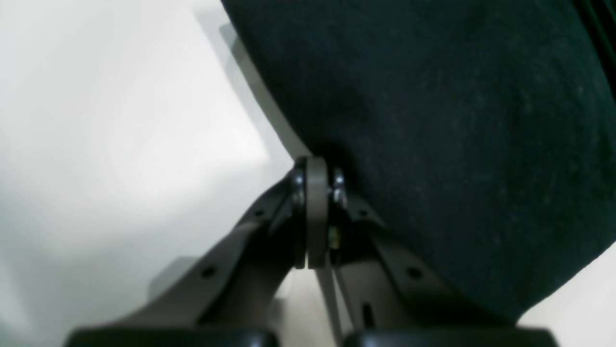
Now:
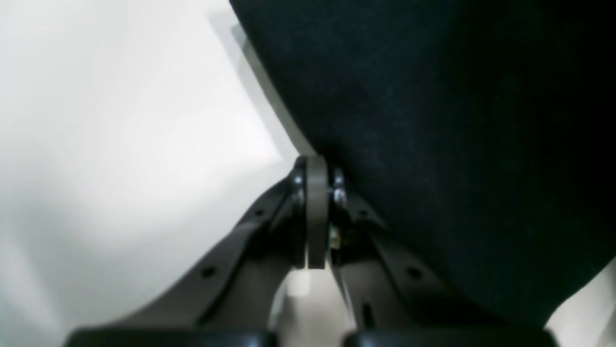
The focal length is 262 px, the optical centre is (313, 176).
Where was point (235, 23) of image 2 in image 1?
[225, 22]
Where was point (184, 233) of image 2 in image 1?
[171, 232]
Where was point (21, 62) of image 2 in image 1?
out of view
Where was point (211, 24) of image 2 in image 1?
[201, 24]
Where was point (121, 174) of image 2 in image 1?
[104, 173]
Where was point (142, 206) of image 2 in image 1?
[126, 206]
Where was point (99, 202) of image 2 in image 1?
[79, 202]
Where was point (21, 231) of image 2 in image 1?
out of view
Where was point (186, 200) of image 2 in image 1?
[173, 200]
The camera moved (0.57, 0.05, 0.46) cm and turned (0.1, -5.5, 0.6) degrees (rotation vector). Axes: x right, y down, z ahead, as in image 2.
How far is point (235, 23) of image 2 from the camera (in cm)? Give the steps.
In image 1: (225, 22)
Lens distortion: small
Without the rotation = (225, 22) rotated by (-0.1, 5.5, -0.6) degrees = (251, 28)
Parallax in x = 251 - 235 = 16 px
Pixels from centre = 251 - 313 = -62 px
Depth = (focal length * move right - pixels from centre * move ahead) / parallax = (262 * 0.57 - (-62) * 0.46) / 16 = (149.34 - (-28.52)) / 16 = 177.86 / 16 = 11.1 cm
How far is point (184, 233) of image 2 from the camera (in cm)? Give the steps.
In image 1: (171, 232)
Lens distortion: small
Without the rotation = (171, 232) rotated by (-0.1, 5.5, -0.6) degrees = (203, 231)
Parallax in x = 203 - 184 = 19 px
Pixels from centre = 203 - 313 = -110 px
Depth = (focal length * move right - pixels from centre * move ahead) / parallax = (262 * 0.57 - (-110) * 0.46) / 19 = (149.34 - (-50.6)) / 19 = 199.94 / 19 = 10.5 cm
